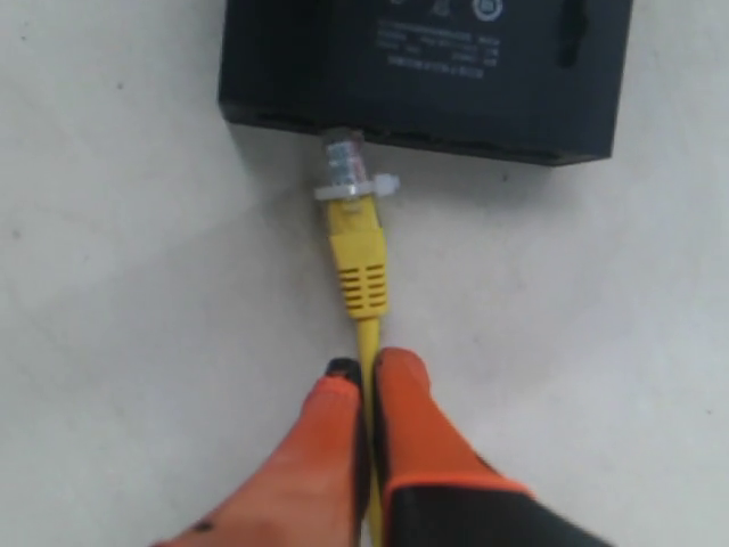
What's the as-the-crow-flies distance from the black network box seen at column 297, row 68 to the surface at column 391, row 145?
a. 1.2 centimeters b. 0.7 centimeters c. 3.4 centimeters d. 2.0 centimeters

c

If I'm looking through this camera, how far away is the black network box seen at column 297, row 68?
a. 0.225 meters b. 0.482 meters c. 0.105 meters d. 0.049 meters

c

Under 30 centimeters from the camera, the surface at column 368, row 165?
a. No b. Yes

b

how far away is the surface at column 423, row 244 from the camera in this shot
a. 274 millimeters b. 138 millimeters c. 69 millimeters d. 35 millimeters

b

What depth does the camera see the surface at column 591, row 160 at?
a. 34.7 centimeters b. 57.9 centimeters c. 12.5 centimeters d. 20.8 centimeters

c

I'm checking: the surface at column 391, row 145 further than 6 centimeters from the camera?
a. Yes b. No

a

